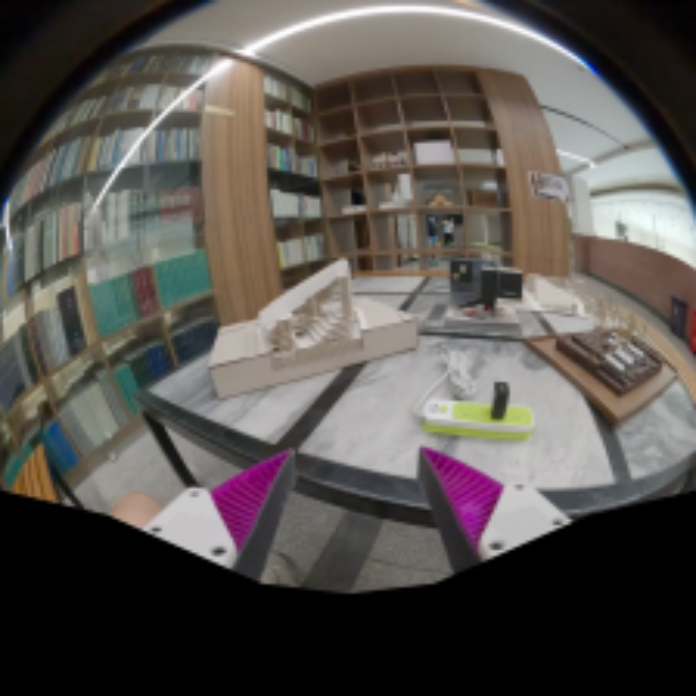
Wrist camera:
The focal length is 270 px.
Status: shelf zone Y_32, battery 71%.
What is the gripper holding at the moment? The gripper is not holding anything.
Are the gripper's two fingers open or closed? The two fingers are spread open.
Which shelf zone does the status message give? Y_32
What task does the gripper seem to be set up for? Probably handling the power strip or its plug
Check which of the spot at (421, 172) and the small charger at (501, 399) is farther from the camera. The spot at (421, 172)
